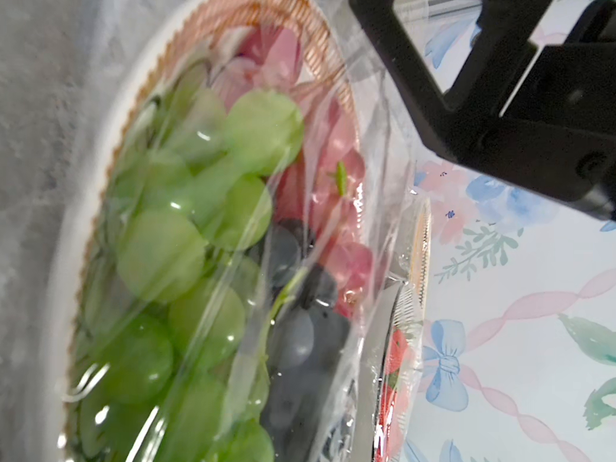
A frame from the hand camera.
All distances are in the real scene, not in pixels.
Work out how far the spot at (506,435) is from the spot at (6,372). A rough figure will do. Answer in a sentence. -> The real-world distance between the spot at (506,435) and the spot at (6,372) is approximately 0.80 m.
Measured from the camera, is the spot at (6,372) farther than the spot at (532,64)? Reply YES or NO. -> NO.
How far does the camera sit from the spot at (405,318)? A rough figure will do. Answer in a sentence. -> The distance from the camera to the spot at (405,318) is 0.39 m.
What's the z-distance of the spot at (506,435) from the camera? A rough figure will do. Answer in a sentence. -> In camera coordinates, the spot at (506,435) has a depth of 0.72 m.
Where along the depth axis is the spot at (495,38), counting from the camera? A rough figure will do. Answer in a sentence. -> The distance between the camera and the spot at (495,38) comes out to 0.17 m.
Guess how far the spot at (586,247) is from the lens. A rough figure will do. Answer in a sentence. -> As far as I can tell, the spot at (586,247) is 0.72 m from the camera.
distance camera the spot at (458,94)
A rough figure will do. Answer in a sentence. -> From the lens, the spot at (458,94) is about 0.18 m away.
